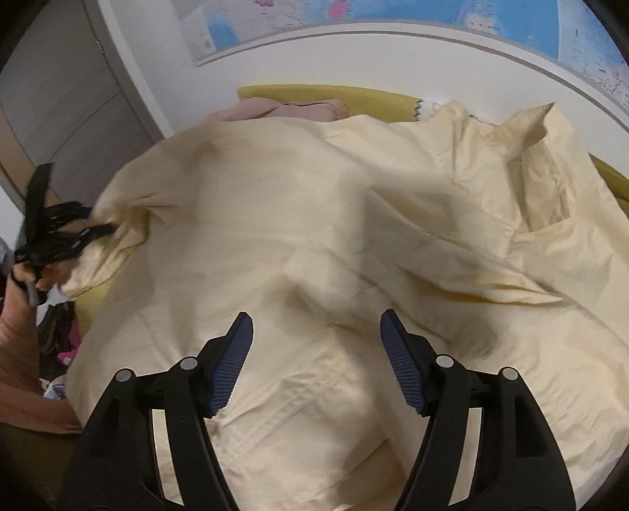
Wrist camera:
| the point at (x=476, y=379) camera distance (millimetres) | 63 |
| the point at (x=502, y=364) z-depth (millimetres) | 87 |
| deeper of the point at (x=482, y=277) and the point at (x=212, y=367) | point at (x=482, y=277) |
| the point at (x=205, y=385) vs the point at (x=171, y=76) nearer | point at (x=205, y=385) |
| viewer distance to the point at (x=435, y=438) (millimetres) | 41 |
